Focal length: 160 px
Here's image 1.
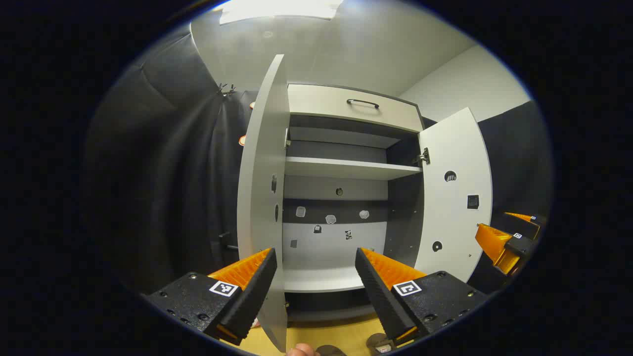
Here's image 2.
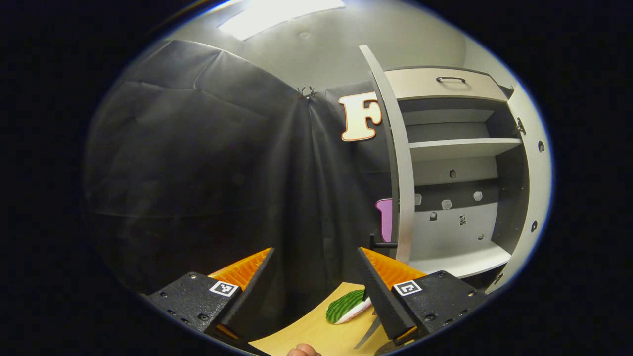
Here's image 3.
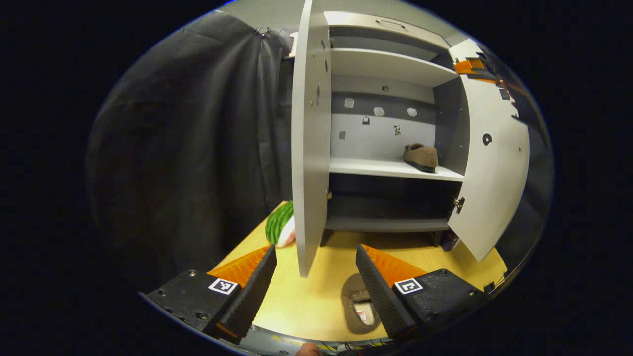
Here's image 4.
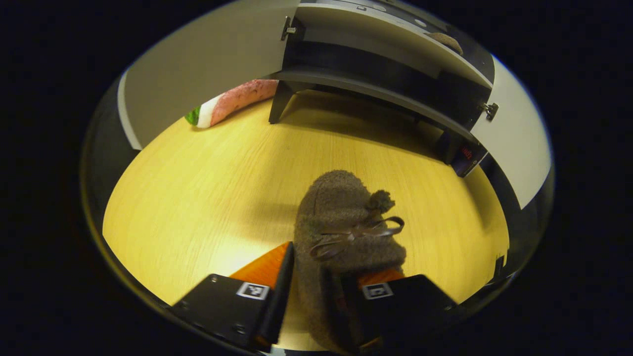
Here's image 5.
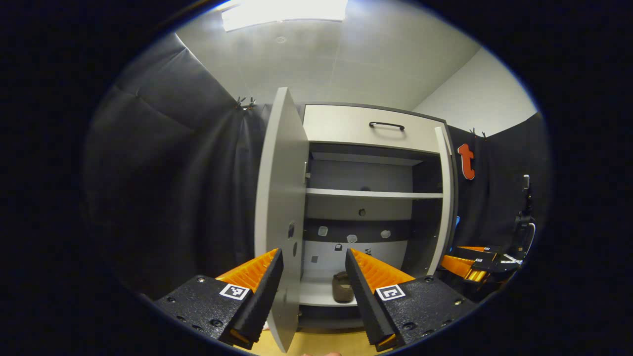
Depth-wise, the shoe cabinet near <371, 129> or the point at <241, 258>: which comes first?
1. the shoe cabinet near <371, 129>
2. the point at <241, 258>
1
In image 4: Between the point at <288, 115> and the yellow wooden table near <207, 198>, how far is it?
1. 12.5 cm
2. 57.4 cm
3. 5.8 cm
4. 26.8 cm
4
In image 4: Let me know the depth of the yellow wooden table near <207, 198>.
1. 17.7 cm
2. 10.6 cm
1
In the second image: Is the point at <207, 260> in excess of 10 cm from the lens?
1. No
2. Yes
2
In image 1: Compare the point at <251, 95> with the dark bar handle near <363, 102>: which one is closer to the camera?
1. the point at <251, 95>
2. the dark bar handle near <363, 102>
2
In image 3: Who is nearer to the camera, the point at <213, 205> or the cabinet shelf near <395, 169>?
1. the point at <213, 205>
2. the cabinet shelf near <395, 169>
2
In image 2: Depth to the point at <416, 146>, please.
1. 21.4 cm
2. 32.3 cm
2
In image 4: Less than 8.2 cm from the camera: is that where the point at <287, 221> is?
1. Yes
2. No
2
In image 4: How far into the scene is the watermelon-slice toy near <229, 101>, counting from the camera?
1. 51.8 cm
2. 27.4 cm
2
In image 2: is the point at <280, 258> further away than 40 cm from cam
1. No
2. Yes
2
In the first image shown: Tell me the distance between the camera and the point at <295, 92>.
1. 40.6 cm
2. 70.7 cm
1
